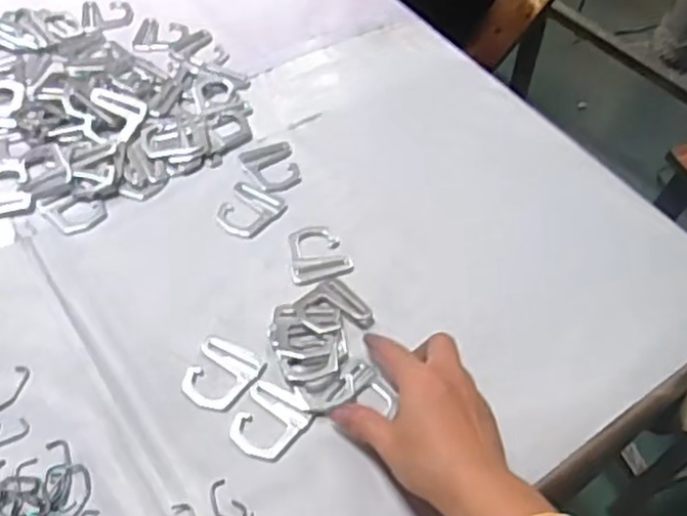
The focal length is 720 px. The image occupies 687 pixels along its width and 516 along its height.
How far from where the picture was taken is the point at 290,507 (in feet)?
1.487

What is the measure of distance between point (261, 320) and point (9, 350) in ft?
0.583

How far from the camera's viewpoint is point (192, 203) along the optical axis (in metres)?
0.600

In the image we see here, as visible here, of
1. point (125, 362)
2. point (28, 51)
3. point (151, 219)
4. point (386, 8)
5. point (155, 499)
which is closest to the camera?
point (155, 499)

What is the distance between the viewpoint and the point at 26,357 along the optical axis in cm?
50.3

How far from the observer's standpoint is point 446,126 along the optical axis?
67.8 centimetres

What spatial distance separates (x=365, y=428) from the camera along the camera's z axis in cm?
45.7

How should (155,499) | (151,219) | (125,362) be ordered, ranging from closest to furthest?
1. (155,499)
2. (125,362)
3. (151,219)

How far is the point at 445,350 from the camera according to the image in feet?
1.542

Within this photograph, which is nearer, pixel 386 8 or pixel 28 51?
pixel 28 51

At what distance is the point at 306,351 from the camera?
1.687 ft

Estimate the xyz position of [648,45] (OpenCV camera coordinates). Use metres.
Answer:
(0.867, -0.604, 2.043)

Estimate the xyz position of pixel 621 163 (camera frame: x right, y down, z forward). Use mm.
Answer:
(655, -223, 1690)

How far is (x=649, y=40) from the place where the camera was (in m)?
2.042

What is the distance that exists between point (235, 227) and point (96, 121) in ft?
0.549

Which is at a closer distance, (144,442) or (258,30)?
(144,442)

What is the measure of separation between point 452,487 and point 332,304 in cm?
18.6

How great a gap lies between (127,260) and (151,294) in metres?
0.039

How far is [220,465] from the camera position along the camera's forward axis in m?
0.465

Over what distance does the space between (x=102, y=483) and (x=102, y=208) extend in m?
0.234

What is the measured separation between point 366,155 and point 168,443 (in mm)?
310

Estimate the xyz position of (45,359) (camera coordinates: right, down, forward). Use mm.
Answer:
(-209, 71, 503)

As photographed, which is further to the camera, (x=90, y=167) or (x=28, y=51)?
(x=28, y=51)
